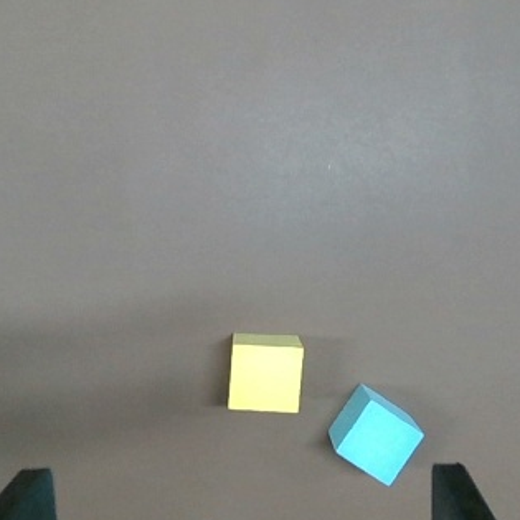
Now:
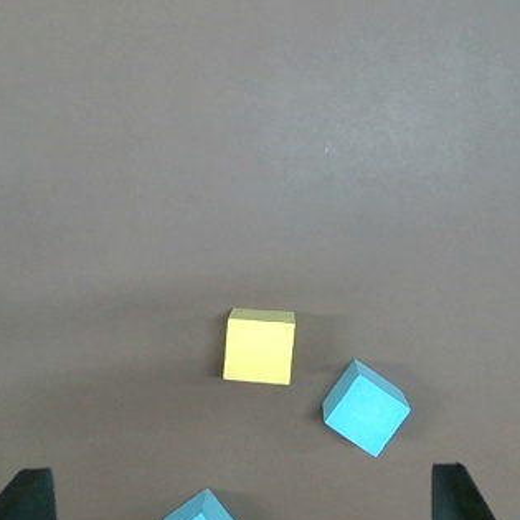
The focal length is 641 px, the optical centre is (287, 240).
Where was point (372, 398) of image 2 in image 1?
[384, 424]
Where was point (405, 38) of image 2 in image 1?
[408, 53]
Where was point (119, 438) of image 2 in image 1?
[113, 476]
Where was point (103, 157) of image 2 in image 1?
[94, 176]
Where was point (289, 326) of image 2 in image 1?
[297, 350]
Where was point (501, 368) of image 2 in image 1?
[510, 389]
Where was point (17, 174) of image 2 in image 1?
[1, 194]
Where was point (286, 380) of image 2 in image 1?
[294, 408]
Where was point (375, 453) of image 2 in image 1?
[388, 482]
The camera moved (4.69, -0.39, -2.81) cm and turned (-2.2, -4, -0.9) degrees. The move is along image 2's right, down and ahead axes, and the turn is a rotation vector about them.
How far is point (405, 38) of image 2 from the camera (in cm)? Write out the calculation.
Match in image 1: (408, 53)
Lens distortion: small
Corrected for the turn = (408, 53) rotated by (2.2, 4, 0.9) degrees = (460, 25)
Disparity in x = 460 − 405 = 55 px
Pixels from centre = 460 − 287 = 173 px
Depth = (focal length × move right − pixels from centre × move ahead) ÷ disparity = (641 × 4.69 − 173 × (-2.81)) ÷ 55 = (3006.29 − (-486.13)) ÷ 55 = 3492.42 ÷ 55 = 63.5 cm
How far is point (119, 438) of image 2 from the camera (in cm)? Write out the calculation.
Match in image 1: (113, 476)
Lens distortion: small
Corrected for the turn = (113, 476) rotated by (2.2, 4, 0.9) degrees = (159, 443)
Disparity in x = 159 − 119 = 40 px
Pixels from centre = 159 − 287 = -128 px
Depth = (focal length × move right − pixels from centre × move ahead) ÷ disparity = (641 × 4.69 − (-128) × (-2.81)) ÷ 40 = (3006.29 − 359.68) ÷ 40 = 2646.61 ÷ 40 = 66.2 cm
